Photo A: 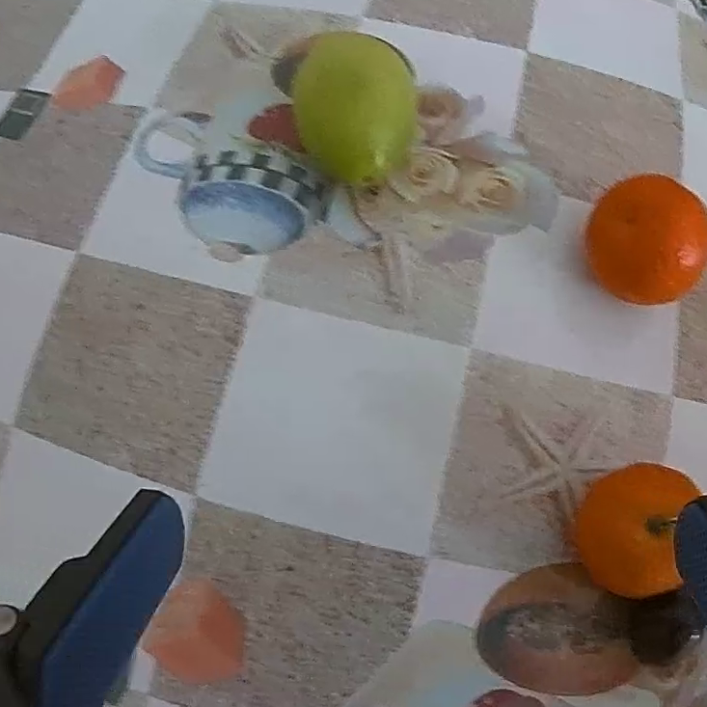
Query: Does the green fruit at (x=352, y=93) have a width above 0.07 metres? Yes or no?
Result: no
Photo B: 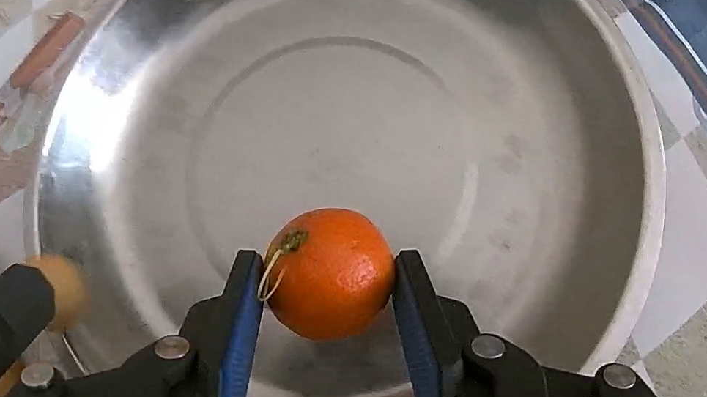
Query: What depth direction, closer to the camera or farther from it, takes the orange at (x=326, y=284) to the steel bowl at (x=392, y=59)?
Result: farther
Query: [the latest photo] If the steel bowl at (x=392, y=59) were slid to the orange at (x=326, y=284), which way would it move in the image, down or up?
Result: down
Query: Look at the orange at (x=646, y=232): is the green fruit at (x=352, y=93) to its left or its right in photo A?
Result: left
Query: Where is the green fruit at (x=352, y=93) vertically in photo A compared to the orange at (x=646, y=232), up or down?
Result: up
